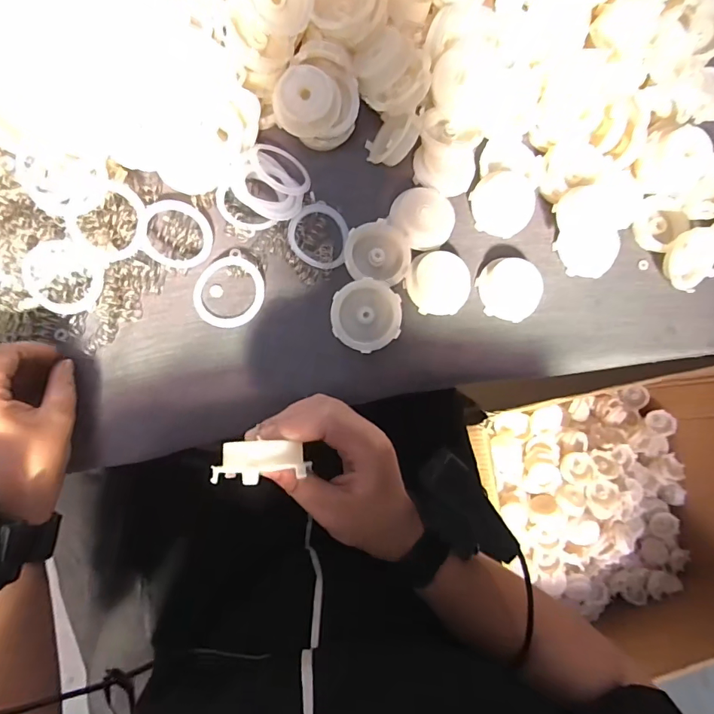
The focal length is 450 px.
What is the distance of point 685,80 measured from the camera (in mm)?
403

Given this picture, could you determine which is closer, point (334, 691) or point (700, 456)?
point (334, 691)

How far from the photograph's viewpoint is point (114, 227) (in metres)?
0.34

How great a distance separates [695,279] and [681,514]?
900 millimetres

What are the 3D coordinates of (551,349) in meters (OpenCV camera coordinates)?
(0.168, -0.006, 0.389)

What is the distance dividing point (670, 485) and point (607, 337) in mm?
708

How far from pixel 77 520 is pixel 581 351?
51.6cm

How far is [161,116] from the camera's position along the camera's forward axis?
1.193ft

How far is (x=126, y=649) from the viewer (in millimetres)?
400

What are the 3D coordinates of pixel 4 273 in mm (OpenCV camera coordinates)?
(-253, -60, 324)

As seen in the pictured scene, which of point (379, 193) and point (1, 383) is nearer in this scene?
point (1, 383)

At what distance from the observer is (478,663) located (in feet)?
0.95

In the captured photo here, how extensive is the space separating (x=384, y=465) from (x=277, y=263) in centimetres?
18.7

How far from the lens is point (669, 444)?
900 mm

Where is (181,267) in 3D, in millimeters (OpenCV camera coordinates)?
(-136, -69, 350)

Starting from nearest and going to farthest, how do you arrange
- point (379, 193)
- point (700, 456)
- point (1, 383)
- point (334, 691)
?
point (1, 383) → point (334, 691) → point (379, 193) → point (700, 456)

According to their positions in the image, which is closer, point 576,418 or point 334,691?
point 334,691

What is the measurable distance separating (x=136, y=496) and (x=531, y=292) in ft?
1.36

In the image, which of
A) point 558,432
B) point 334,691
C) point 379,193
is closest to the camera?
point 334,691

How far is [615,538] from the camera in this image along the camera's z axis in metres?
0.80

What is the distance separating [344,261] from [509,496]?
613 millimetres

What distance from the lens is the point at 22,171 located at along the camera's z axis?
0.32 meters

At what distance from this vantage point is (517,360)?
1.267ft
